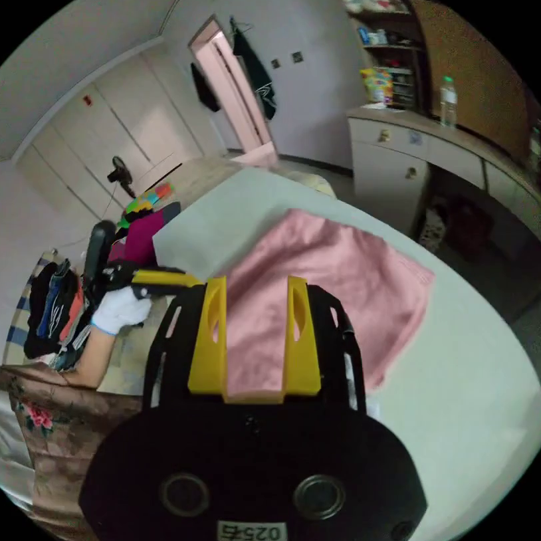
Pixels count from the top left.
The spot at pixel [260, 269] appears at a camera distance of 32cm.
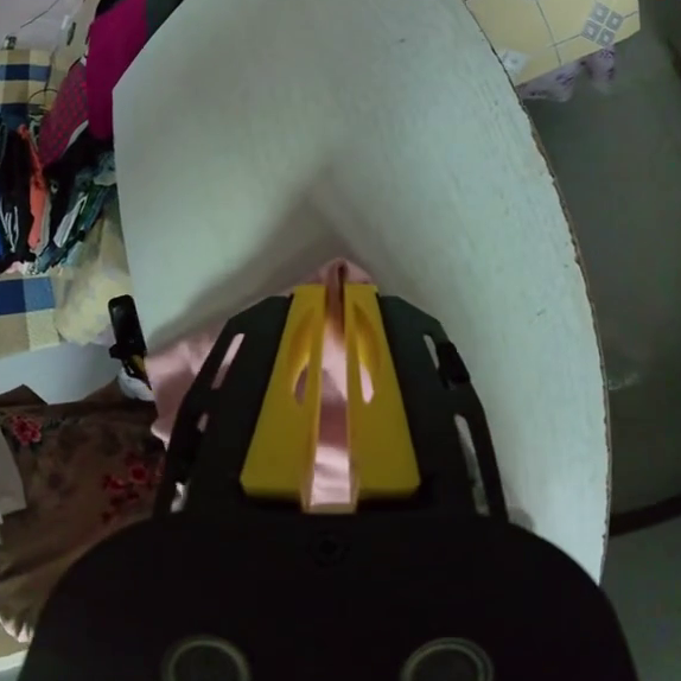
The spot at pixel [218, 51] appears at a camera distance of 20cm.
